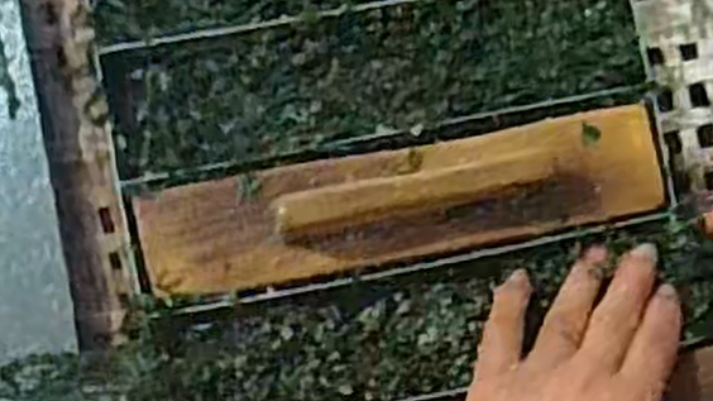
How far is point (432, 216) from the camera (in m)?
0.413
